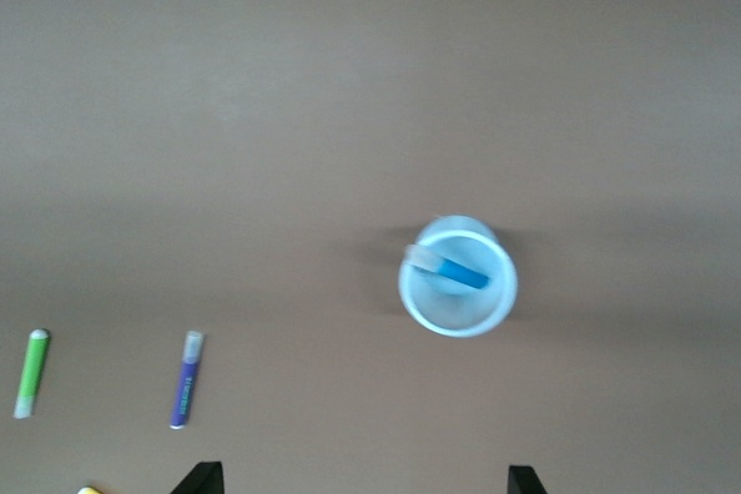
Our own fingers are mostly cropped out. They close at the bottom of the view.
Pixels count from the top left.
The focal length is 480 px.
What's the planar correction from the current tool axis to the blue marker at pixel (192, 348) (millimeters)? Left by 222 mm; down by 38 mm.
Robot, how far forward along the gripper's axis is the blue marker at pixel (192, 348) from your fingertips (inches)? 15 in.
